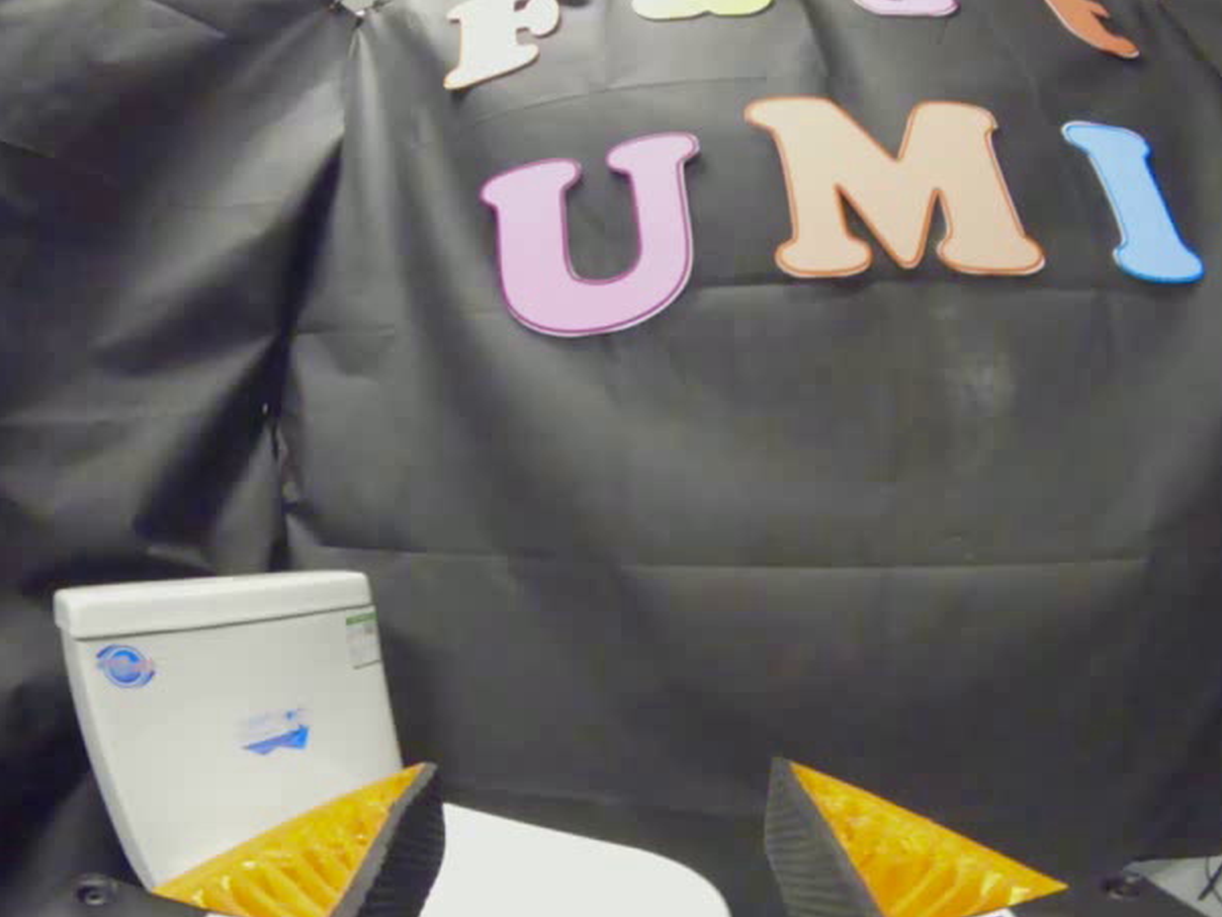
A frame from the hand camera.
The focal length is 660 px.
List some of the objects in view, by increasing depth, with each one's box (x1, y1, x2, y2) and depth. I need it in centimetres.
- brown letter M: [745, 97, 1044, 277], 61.9 cm
- purple letter U: [482, 134, 700, 336], 79.4 cm

